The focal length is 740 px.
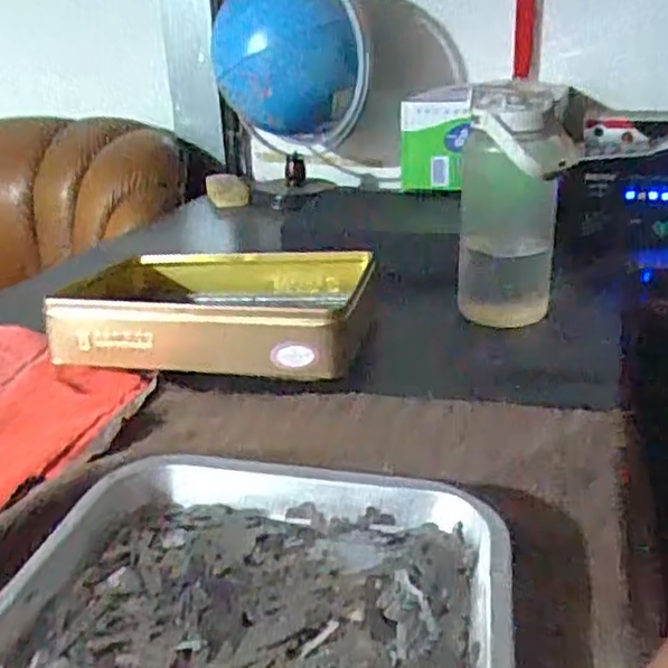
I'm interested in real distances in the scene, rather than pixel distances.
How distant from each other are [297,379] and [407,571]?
0.857ft

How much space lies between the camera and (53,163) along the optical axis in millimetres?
1555

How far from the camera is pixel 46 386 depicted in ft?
2.268

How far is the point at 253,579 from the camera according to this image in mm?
437

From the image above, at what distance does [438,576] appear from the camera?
431 mm

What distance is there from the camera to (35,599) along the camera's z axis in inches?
16.05

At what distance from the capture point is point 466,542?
0.450m

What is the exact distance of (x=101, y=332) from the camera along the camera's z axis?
26.59 inches

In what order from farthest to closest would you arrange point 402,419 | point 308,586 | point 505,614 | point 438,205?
point 438,205, point 402,419, point 308,586, point 505,614

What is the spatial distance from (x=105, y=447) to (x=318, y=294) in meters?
0.323

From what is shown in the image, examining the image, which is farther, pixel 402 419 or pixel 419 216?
pixel 419 216

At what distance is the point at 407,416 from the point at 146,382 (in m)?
0.252

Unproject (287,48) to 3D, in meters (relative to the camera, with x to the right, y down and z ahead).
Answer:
(-0.084, -0.512, 1.308)

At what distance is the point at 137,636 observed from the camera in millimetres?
393

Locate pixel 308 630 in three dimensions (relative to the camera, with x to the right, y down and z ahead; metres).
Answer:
(-0.014, 0.159, 0.399)

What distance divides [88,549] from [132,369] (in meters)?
0.261

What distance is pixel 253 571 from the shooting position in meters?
0.443

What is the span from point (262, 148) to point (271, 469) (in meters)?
1.130

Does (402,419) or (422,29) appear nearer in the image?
(402,419)

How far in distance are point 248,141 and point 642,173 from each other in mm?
812

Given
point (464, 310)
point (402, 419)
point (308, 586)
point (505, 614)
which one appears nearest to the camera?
point (505, 614)

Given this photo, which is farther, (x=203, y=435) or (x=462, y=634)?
(x=203, y=435)

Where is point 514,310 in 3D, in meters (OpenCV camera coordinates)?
(0.197, -0.026, 0.802)
